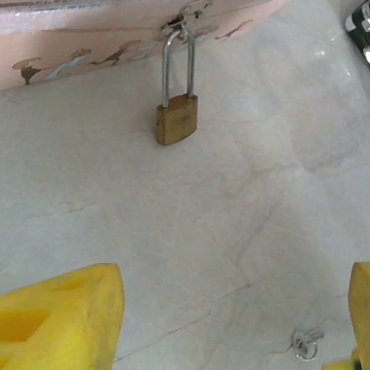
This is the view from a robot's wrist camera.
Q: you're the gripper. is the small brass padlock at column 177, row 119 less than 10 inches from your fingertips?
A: Yes.
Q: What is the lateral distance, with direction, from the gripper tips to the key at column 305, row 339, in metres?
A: It's 0.052 metres to the right.
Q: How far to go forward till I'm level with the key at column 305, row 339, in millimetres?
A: 126 millimetres along the approach axis.
